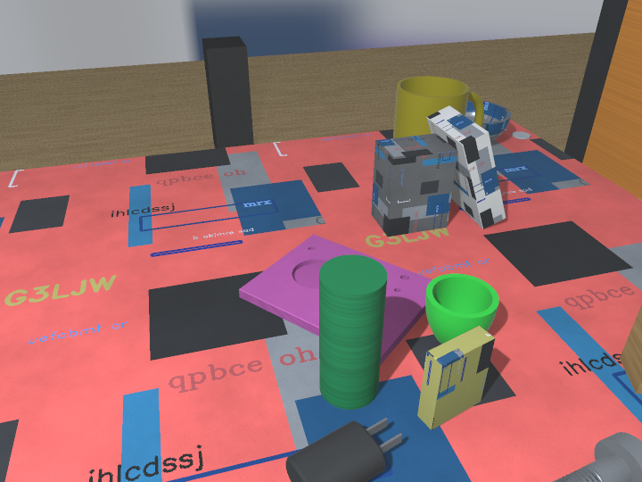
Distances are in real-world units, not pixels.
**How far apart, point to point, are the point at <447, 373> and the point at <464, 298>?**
11 cm.

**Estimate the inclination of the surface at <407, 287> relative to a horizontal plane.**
0 degrees.

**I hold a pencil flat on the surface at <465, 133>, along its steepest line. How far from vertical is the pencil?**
68 degrees.

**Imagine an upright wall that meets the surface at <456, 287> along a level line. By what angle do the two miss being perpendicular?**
85 degrees.

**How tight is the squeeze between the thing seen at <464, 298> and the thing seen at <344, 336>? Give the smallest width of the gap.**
5 cm.

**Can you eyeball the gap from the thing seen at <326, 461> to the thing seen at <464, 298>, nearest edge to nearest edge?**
8 cm.

